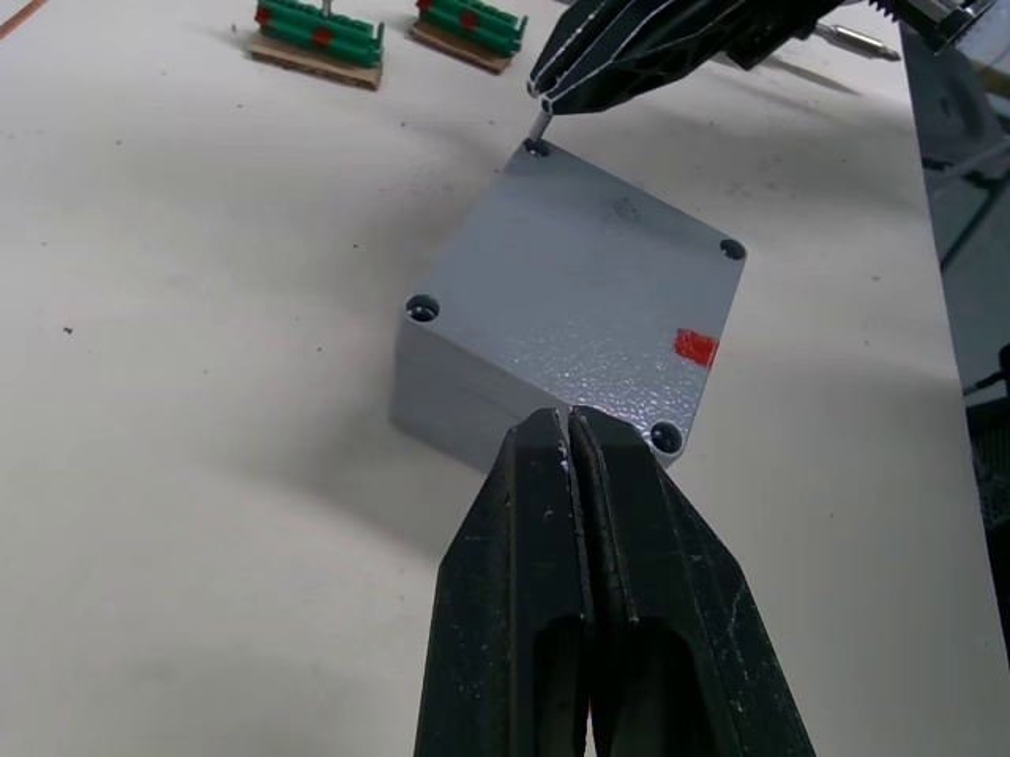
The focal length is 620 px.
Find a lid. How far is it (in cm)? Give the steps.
Position in the image: (592, 290)
Edge pixels: (461, 226), (713, 353)
Apparent size = √((713 − 461)² + (353 − 226)²) = 282 px
True size ≈ 7.0 cm
Distance from the camera = focal length × true size / apparent size = 620 × 7.0 / 282 = 15.4 cm
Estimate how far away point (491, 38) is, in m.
0.267
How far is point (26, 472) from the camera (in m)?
0.158
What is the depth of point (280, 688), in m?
0.146
